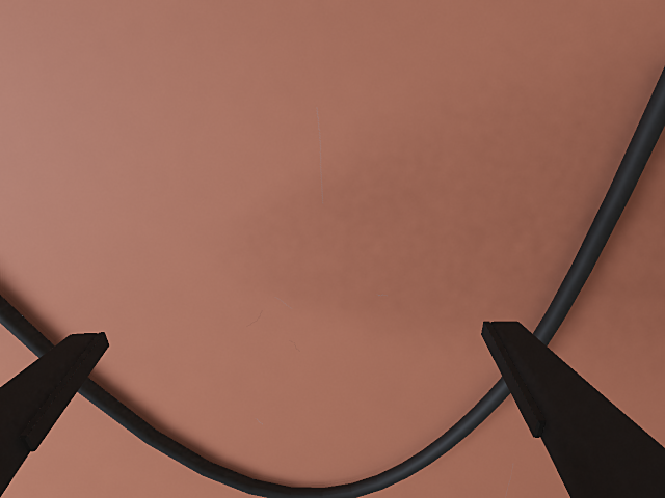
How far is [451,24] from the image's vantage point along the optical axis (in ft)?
0.317

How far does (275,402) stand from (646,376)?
134 millimetres

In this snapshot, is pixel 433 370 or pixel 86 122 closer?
pixel 86 122

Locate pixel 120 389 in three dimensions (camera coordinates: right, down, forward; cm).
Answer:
(-7.7, 5.1, 14.9)

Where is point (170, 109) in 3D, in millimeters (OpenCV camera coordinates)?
(-41, -36, 105)

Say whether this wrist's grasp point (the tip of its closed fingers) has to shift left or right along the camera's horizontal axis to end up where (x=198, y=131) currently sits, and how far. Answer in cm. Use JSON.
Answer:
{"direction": "left", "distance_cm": 2.6}

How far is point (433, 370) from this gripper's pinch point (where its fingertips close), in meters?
0.070

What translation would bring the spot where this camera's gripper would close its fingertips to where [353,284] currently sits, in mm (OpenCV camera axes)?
(16, -8, 33)

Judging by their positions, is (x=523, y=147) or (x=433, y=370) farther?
(x=433, y=370)

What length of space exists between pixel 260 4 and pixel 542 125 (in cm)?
7.6

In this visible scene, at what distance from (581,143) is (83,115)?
130mm

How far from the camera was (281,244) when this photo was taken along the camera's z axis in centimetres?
12.2

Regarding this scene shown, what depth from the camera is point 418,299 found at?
0.131m

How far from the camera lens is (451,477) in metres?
0.172

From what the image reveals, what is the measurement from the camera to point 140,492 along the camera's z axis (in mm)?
176

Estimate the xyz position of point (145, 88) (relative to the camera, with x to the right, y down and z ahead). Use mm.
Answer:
(-47, -40, 103)

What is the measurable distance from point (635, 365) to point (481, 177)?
0.094 metres

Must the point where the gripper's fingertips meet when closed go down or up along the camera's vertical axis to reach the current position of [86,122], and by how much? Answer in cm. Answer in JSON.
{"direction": "up", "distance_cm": 5.2}

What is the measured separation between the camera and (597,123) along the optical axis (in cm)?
10.7

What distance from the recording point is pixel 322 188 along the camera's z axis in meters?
0.115

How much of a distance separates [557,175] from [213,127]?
0.094 metres

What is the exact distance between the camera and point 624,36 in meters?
0.098

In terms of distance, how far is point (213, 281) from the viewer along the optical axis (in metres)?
0.128
